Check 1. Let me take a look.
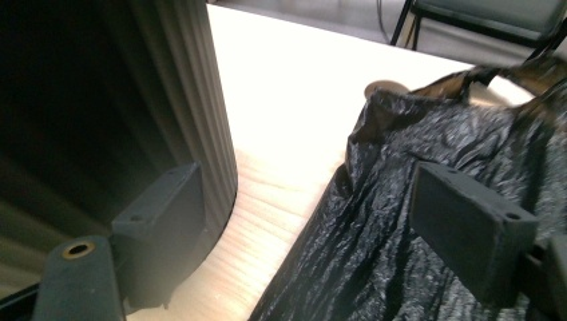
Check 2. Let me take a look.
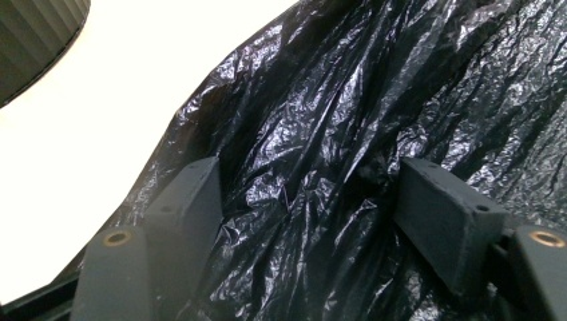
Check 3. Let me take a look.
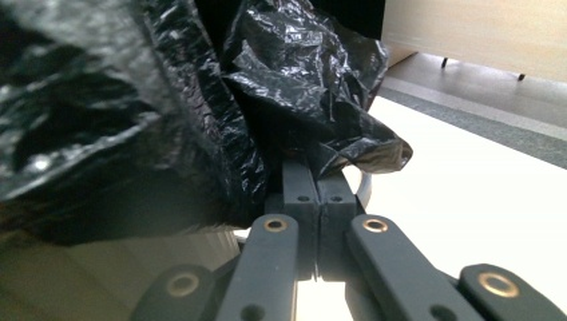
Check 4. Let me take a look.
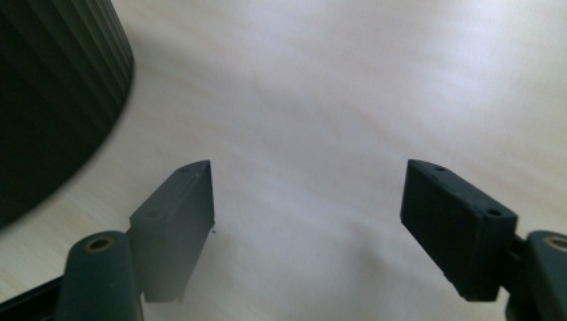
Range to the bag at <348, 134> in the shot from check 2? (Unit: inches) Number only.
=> 4.1
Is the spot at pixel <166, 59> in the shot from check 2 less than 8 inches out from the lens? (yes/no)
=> Yes
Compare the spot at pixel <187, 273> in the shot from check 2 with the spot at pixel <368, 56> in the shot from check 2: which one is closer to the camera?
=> spot at pixel <187, 273> in the shot from check 2
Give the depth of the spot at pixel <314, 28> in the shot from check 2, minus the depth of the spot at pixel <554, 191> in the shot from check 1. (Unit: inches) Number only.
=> -2.7
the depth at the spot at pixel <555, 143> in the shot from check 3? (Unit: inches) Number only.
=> 49.3
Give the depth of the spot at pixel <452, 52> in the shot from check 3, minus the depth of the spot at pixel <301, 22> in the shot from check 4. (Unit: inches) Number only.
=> 49.9
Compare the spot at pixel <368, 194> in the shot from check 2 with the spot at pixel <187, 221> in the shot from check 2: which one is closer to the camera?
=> spot at pixel <187, 221> in the shot from check 2
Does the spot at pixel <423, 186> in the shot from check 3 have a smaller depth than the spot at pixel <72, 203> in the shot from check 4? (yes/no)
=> No
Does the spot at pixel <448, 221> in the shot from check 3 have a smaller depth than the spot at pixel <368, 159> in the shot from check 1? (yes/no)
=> No
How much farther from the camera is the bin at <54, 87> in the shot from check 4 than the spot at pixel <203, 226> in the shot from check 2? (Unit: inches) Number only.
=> 1.3
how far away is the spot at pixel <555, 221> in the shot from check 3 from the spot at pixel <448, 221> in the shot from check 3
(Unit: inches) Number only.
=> 4.0
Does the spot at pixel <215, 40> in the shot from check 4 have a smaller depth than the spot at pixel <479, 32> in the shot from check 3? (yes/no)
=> Yes
